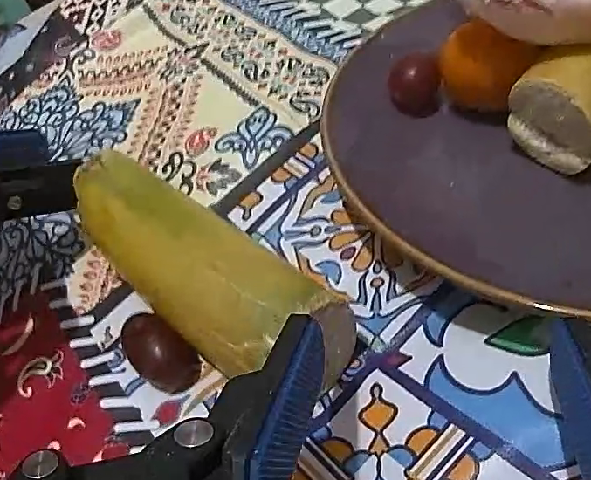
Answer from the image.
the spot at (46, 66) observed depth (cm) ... 34.2
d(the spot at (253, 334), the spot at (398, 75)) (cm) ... 11.3
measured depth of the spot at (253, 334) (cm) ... 12.9
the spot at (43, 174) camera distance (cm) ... 18.1
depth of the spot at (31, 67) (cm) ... 34.4
